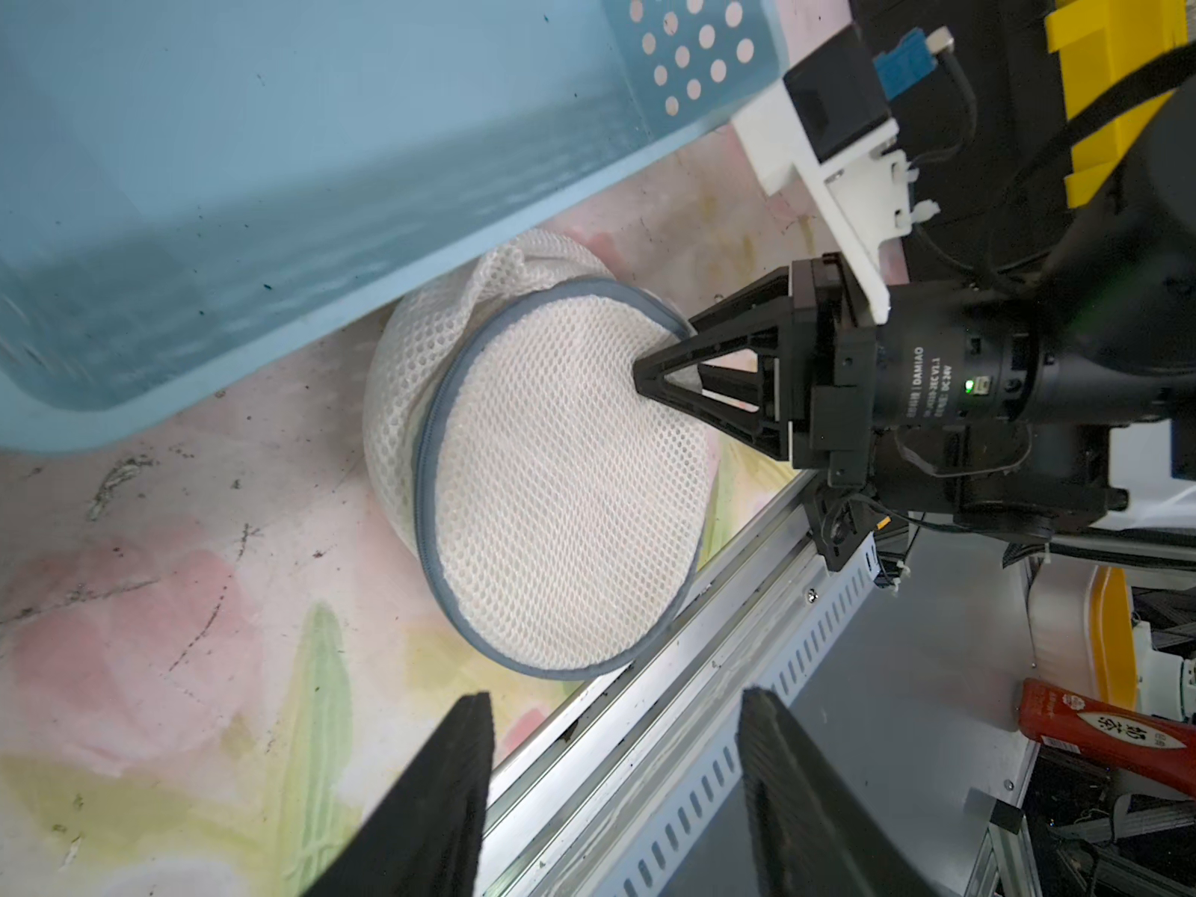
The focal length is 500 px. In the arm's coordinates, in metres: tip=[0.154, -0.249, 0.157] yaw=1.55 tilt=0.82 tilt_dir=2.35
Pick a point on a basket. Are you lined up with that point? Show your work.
Basket: at (189, 176)
Where the gripper would land, going straight down: (440, 612)
Gap right in the image ≈ -0.077 m
Gap up in the image ≈ 0.138 m
Image right, in the arm's axes = (cos(yaw), sin(yaw)) = (cos(1.55), sin(1.55)) = (0.021, 1.000)
Image up, in the arm's axes = (-sin(yaw), cos(yaw)) = (-1.000, 0.021)
Move = gap right × image right + gap up × image up = -0.077 × (0.021, 1.000) + 0.138 × (-1.000, 0.021) = (-0.140, -0.074) m
Target = tip + move = (0.154, -0.249) + (-0.140, -0.074) = (0.014, -0.323) m
Length of the move = √((-0.140)² + (-0.074)²) = 0.158 m
Lined up (within 0.02 m)? 0.158 ≥ 0.02, so no
